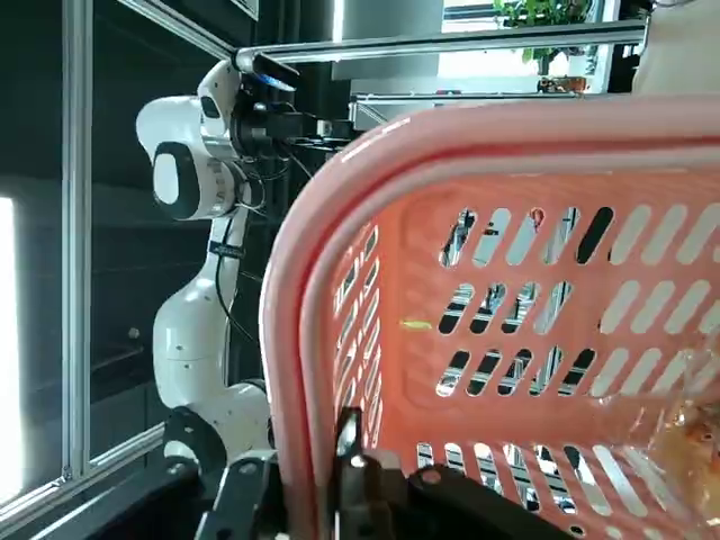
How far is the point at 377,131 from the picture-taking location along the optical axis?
9.0 centimetres

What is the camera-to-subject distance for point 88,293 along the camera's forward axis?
97.1cm

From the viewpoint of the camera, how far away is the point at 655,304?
0.810ft

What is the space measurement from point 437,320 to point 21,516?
3.722 ft

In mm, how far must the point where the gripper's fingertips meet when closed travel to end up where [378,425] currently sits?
89

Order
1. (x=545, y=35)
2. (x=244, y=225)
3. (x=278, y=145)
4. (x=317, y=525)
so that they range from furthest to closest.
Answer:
(x=545, y=35)
(x=244, y=225)
(x=278, y=145)
(x=317, y=525)

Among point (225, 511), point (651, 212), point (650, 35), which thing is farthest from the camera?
point (650, 35)

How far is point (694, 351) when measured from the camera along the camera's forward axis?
249mm

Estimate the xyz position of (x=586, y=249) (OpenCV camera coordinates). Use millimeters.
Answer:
(125, -13, 239)

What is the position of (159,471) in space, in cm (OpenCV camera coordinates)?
(-4.7, 4.6, 10.0)

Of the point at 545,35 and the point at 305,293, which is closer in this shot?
the point at 305,293

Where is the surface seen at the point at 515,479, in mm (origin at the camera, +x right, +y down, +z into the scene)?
(79, 107, 222)

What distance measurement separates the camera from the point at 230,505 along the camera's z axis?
0.286 feet

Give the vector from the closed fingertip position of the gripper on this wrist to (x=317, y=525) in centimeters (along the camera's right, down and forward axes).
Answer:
(-0.2, 0.9, -4.7)

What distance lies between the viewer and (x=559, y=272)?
0.246 m

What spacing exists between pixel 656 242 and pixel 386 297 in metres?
0.149

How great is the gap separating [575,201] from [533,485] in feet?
0.487

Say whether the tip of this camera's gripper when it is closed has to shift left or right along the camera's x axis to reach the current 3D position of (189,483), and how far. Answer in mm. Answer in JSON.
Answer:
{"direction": "left", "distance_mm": 31}

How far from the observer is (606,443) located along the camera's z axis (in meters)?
0.256

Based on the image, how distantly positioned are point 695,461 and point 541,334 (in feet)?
0.333

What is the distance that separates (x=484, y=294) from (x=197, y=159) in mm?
449

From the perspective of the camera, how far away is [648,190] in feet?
0.725

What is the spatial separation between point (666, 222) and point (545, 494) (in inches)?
6.08

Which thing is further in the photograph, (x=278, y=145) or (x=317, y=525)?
(x=278, y=145)

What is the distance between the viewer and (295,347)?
97 mm

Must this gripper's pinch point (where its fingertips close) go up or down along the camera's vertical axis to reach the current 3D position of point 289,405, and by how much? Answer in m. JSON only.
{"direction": "up", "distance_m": 0.024}

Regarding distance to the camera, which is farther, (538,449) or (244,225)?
(244,225)
